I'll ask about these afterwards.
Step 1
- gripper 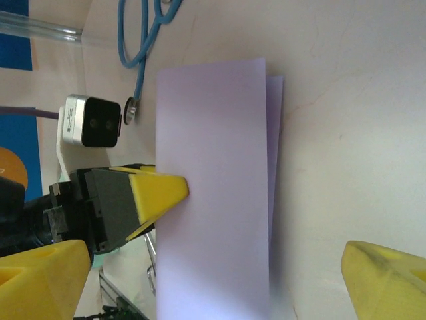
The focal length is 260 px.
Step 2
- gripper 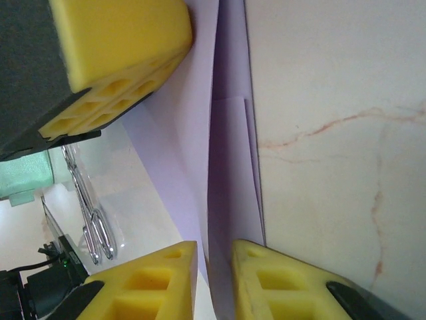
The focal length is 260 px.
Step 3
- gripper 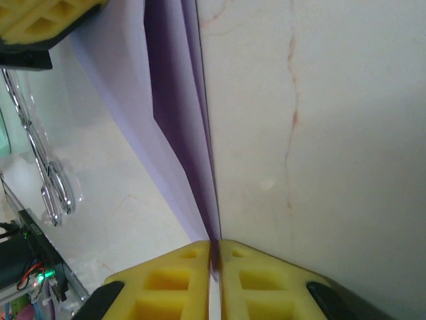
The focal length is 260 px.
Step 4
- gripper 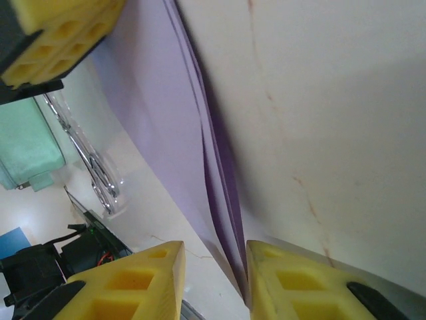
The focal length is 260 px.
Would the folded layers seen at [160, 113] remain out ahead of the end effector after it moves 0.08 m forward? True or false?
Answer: False.
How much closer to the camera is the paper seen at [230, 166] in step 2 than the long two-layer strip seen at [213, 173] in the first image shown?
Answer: 0.096 m.
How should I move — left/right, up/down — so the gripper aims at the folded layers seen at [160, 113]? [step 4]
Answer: Left 0.024 m and up 0.040 m.
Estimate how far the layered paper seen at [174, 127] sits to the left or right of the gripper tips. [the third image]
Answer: Left 0.015 m.
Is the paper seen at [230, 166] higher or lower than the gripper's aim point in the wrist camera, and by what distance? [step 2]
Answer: Up 0.031 m.
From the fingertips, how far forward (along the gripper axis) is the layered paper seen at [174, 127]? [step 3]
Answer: 0.022 m.
